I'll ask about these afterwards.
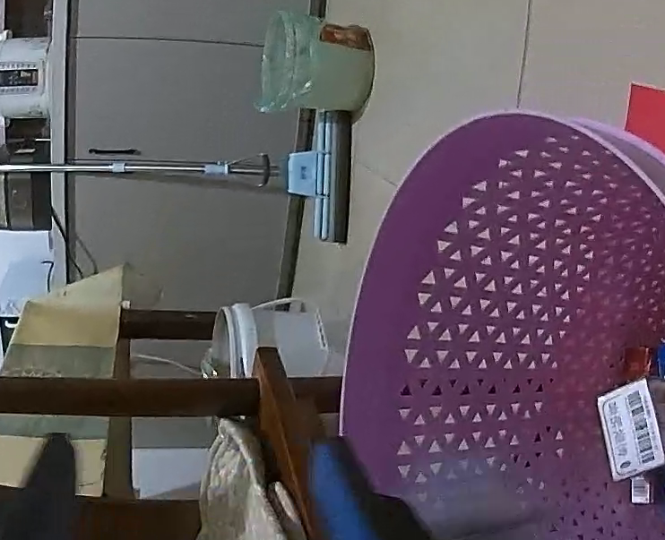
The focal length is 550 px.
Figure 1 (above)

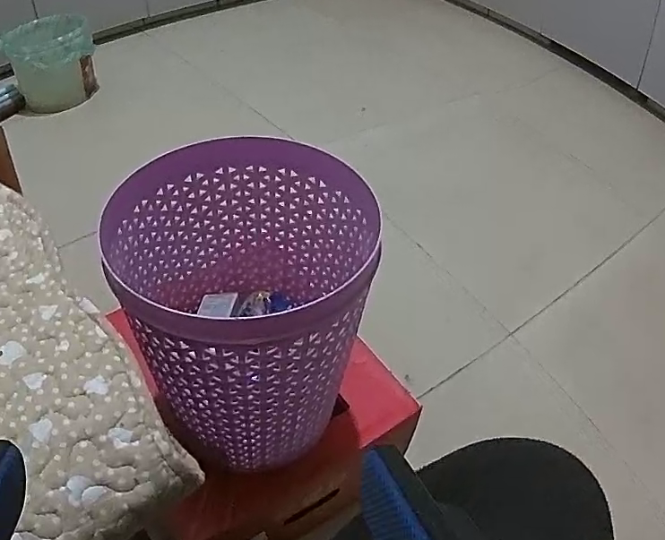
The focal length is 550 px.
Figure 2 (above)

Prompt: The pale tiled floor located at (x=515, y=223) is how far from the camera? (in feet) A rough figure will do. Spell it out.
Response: four feet

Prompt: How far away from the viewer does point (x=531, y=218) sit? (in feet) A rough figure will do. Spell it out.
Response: four feet

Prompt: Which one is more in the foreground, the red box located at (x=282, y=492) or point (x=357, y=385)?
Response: the red box located at (x=282, y=492)

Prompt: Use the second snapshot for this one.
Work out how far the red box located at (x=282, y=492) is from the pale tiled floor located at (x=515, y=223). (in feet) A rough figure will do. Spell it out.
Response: three feet

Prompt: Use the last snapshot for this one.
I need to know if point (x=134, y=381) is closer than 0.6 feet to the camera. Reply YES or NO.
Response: NO

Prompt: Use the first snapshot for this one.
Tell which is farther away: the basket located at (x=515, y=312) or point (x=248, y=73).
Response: point (x=248, y=73)

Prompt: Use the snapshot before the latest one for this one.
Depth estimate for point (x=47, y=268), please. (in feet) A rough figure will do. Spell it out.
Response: seven feet

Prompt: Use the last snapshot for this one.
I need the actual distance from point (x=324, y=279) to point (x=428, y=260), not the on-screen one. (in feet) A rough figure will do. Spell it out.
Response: two feet

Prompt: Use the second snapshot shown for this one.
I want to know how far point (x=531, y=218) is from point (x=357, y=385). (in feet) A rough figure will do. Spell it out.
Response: two feet

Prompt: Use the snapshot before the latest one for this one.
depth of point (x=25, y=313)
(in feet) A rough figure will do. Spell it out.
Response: four feet

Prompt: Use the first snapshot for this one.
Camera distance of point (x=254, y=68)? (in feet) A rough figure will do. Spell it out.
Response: five feet

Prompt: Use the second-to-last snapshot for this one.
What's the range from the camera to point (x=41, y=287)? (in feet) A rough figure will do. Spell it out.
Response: six feet

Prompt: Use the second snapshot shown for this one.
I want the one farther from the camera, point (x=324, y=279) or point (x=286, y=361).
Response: point (x=324, y=279)

